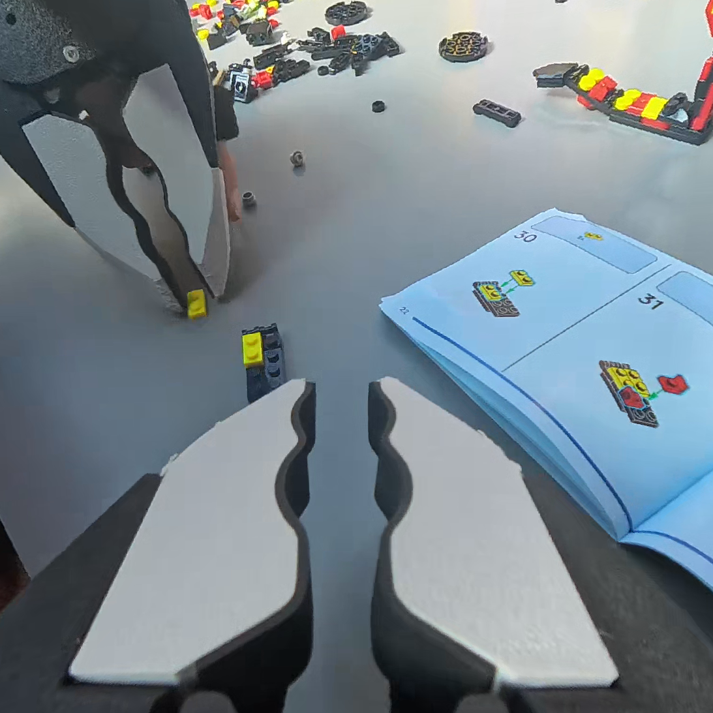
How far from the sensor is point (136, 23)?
0.720ft

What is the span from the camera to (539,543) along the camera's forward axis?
0.257 feet

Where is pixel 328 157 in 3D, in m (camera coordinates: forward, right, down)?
(0.328, -0.017, -0.112)

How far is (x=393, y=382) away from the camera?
12.3cm

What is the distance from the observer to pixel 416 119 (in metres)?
0.340

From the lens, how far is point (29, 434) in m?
0.224

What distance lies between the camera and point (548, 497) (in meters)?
0.089

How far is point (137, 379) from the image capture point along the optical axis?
0.773 ft

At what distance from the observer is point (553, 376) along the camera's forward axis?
0.612 ft

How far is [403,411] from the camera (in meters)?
0.112
